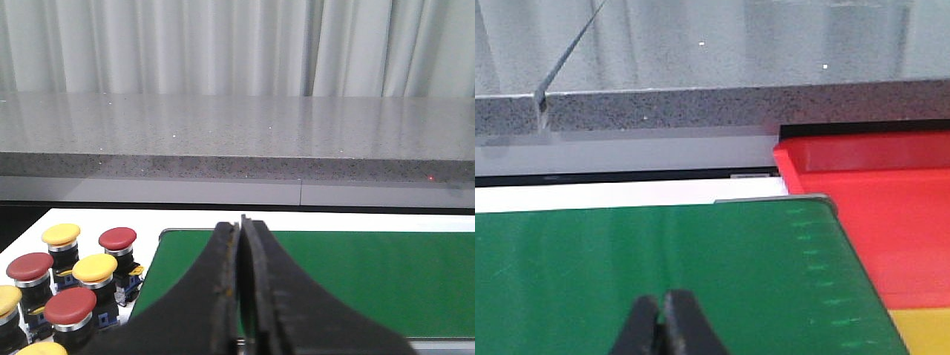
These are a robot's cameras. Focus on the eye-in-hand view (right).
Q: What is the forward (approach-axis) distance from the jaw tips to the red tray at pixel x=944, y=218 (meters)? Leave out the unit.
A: 0.344
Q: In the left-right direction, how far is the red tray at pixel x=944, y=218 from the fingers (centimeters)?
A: right by 23.0
